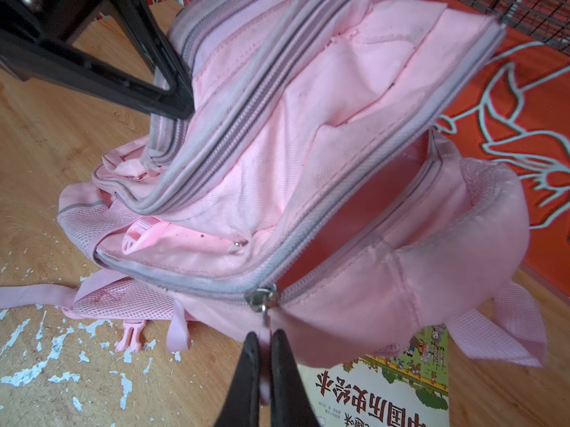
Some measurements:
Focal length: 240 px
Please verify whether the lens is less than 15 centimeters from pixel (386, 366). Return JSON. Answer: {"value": false}
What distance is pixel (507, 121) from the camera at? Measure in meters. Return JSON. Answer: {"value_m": 0.379}
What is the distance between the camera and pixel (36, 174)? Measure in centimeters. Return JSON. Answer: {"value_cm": 33.7}
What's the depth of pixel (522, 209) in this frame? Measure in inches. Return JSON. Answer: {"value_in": 5.2}
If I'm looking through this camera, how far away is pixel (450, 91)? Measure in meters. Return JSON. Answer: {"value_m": 0.098}
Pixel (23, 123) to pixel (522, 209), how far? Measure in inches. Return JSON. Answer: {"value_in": 24.9}
